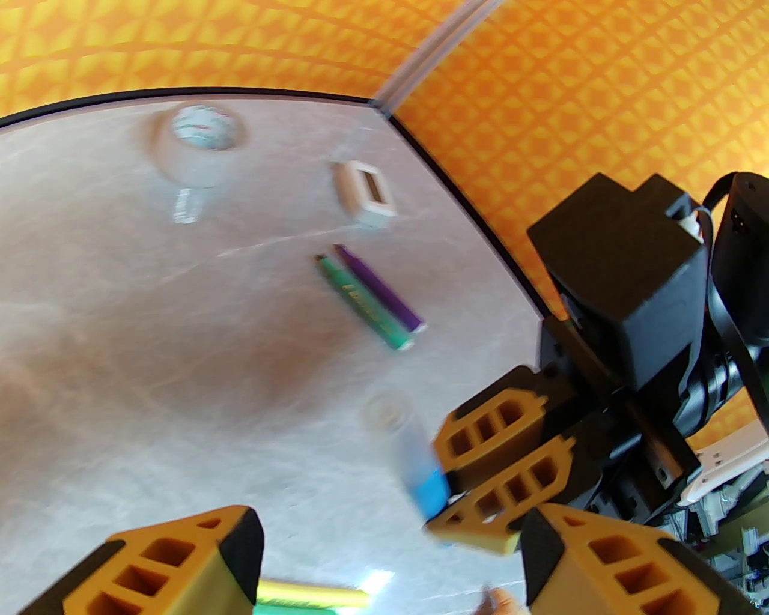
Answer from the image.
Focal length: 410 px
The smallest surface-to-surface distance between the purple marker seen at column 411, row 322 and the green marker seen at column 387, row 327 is 13 mm.
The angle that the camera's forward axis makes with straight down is 51 deg.
